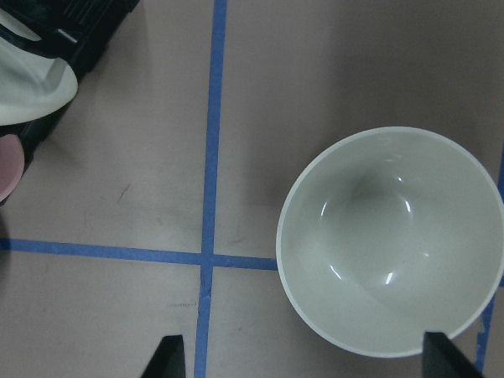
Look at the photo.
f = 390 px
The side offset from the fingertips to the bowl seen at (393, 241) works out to 77 millimeters right.
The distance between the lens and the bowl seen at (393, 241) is 281 millimeters.
